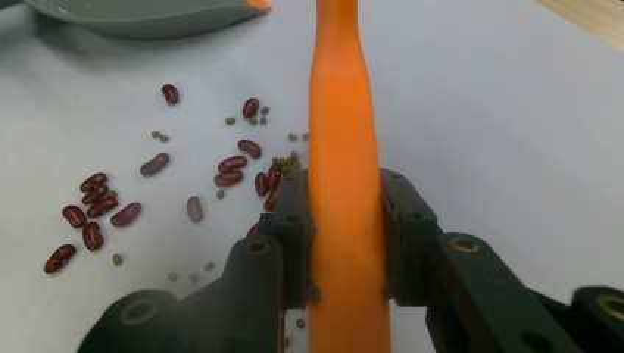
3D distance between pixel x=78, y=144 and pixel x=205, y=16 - 120 millimeters
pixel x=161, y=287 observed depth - 162 millimeters
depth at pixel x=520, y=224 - 184 millimeters
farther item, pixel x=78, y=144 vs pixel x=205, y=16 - pixel x=205, y=16
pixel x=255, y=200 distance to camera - 184 millimeters
